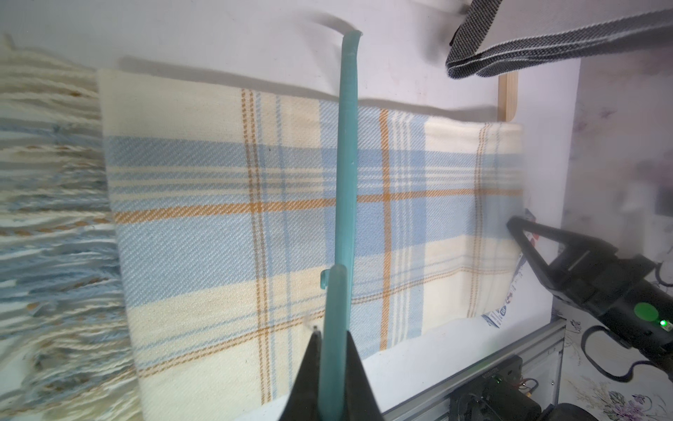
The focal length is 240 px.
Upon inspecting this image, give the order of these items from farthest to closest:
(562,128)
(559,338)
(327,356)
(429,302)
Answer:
(559,338) > (562,128) > (429,302) > (327,356)

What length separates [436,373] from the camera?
346mm

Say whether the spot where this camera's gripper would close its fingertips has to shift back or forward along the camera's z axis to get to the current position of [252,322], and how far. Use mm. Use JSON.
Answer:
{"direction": "forward", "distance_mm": 100}

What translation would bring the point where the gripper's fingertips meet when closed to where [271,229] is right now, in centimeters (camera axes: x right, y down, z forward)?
(-5.0, -3.3, 10.0)

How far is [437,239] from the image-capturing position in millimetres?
294

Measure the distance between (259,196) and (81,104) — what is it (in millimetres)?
117

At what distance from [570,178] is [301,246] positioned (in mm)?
694

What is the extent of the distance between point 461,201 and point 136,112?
0.335 m

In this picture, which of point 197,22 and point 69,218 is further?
point 197,22

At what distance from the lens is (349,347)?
82 millimetres

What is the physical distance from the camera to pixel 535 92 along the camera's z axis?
39.9 centimetres

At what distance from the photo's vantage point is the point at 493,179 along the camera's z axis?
0.337 m

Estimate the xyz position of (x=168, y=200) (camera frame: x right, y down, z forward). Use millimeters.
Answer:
(-110, -4, 158)

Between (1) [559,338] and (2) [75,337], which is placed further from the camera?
(1) [559,338]

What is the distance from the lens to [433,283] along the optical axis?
300 millimetres

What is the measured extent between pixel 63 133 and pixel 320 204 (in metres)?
0.172

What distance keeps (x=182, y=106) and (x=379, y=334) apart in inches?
10.70

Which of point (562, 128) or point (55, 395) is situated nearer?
point (55, 395)

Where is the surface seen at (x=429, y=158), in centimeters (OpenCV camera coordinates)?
(11.3, -5.4, 27.3)

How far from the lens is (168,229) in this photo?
16.1 cm

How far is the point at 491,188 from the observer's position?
1.105 feet

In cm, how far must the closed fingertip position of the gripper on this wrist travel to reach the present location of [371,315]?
17.9

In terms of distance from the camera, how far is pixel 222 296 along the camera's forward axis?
182 mm

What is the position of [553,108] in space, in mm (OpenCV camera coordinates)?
(410, -171, 435)

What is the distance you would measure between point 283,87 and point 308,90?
2.3 cm

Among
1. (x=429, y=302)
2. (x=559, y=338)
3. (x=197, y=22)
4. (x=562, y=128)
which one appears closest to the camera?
(x=197, y=22)

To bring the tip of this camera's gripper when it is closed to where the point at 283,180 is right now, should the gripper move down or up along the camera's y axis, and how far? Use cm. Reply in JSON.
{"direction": "up", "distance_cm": 7.1}
